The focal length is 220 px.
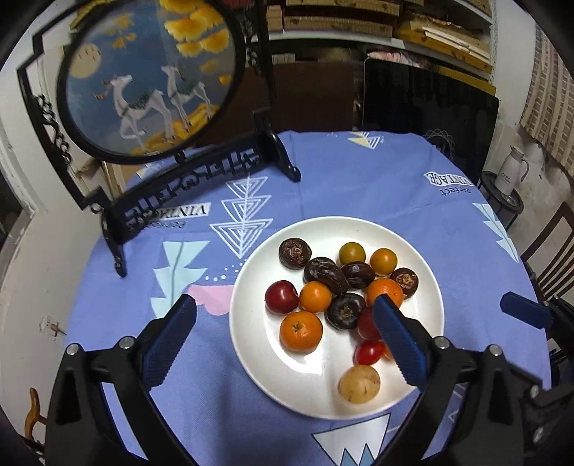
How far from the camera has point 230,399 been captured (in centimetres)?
19.3

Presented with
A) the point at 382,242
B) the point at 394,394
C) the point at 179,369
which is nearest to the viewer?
the point at 394,394

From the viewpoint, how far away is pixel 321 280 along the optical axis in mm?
236

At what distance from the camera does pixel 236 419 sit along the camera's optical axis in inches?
6.95

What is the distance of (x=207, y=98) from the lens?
0.946 ft

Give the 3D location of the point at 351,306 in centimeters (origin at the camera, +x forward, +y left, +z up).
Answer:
(22.0, -7.2, -7.6)

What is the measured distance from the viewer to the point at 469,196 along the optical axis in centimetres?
34.7

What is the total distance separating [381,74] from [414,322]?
255.9 cm

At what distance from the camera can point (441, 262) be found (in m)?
0.27

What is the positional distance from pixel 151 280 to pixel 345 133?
0.56 meters

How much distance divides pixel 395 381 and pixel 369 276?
0.418ft

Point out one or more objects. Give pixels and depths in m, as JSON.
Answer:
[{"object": "white plate", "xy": [250, 344], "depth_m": 0.215}, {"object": "pale yellow fruit", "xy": [360, 384], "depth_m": 0.162}, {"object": "red plum", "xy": [281, 297], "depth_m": 0.229}]

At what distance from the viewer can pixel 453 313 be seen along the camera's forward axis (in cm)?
22.4

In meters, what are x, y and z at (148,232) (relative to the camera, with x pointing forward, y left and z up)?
(0.360, 0.255, 0.006)

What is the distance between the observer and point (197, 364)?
0.22 m

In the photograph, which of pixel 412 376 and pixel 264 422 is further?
pixel 264 422

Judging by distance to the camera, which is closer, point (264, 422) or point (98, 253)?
point (264, 422)

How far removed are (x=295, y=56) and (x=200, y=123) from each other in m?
0.86
